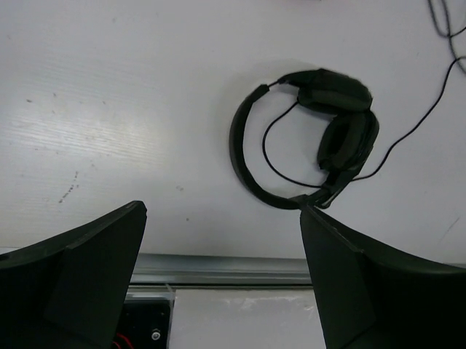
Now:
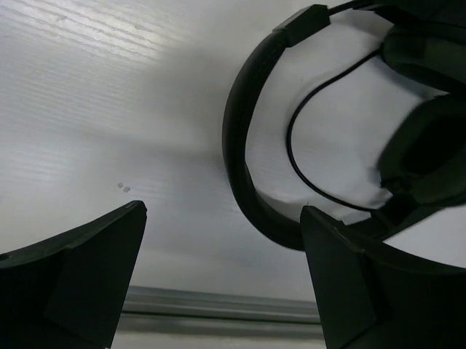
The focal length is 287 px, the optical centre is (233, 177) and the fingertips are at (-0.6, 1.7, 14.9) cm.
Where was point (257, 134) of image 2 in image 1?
[247, 150]
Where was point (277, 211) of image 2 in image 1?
[269, 193]
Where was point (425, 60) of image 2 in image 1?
[315, 99]
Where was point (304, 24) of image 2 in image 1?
[258, 92]
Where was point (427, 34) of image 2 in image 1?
[311, 88]
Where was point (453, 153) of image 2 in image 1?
[346, 140]
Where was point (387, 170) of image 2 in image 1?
[320, 158]
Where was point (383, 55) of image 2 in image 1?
[300, 102]
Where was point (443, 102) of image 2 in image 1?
[337, 119]
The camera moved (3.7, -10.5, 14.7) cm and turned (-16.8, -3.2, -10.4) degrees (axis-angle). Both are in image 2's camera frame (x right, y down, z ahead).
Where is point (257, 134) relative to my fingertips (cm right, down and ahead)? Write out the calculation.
Match in image 1: (247, 150)
Lens distortion: small
Corrected for the turn = (247, 150) rotated by (16.8, 3.2, 10.4) degrees = (278, 65)
Disparity in y = 65 - 134 = -69 px
Pixels from centre = 65 - 177 = -112 px
Depth = (focal length * move down - pixels from centre * move ahead) / disparity = (287 * (-10.5) - (-112) * 14.7) / (-69) = (-3013.5 - (-1646.4)) / (-69) = -1367.1 / (-69) = 19.8 cm
Right of the camera = (x - centre x) * depth / focal length = (257 - 233) * 19.8 / 287 = 1.7 cm
Down from the camera = (y - centre y) * depth / focal length = (134 - 177) * 19.8 / 287 = -3.0 cm
From the fingertips = (right, down, depth) - fingertips = (1.7, -3.0, 19.8) - (-0.6, 1.7, 14.9) = (2.3, -4.7, 4.9) cm
Between the fingers? no
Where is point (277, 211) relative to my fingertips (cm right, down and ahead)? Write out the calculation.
Match in image 1: (269, 193)
Lens distortion: small
Corrected for the turn = (269, 193) rotated by (16.8, 3.2, 10.4) degrees = (291, 116)
Disparity in y = 116 - 211 = -95 px
Pixels from centre = 116 - 177 = -61 px
Depth = (focal length * move down - pixels from centre * move ahead) / disparity = (287 * (-10.5) - (-61) * 14.7) / (-95) = (-3013.5 - (-896.7)) / (-95) = -2116.8 / (-95) = 22.3 cm
Right of the camera = (x - centre x) * depth / focal length = (277 - 233) * 22.3 / 287 = 3.4 cm
Down from the camera = (y - centre y) * depth / focal length = (211 - 177) * 22.3 / 287 = 2.6 cm
From the fingertips = (right, down, depth) - fingertips = (3.4, 2.6, 22.3) - (-0.6, 1.7, 14.9) = (4.0, 0.9, 7.4) cm
Between the fingers? no
